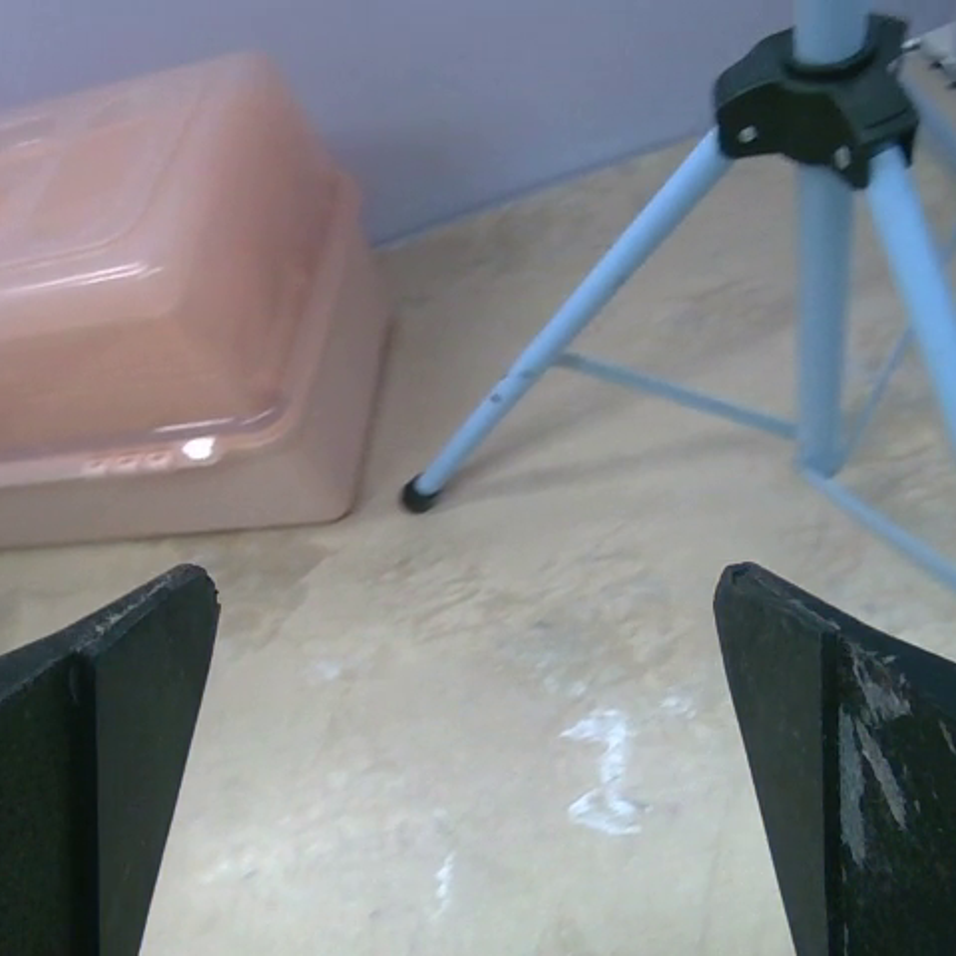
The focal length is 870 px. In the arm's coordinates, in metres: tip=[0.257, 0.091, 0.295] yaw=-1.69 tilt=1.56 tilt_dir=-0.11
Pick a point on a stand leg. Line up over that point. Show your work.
Stand leg: at (702, 170)
Spot straight below the gripper: (696, 919)
Offset right in the image ≈ 0.062 m
Offset up in the image ≈ 0.181 m
Image right, in the arm's axes = (cos(yaw), sin(yaw)) = (cos(-1.69), sin(-1.69)) = (-0.119, -0.993)
Image up, in the arm's axes = (-sin(yaw), cos(yaw)) = (0.993, -0.119)
Move = offset right · image right + offset up · image up = 0.062 · (-0.119, -0.993) + 0.181 · (0.993, -0.119) = (0.172, -0.083) m
Target = tip + move = (0.257, 0.091) + (0.172, -0.083) = (0.429, 0.008) m
Length of the move = √(0.172² + (-0.083)²) = 0.191 m
Lined up already (within 0.02 m)? 0.191 ≥ 0.02, so no
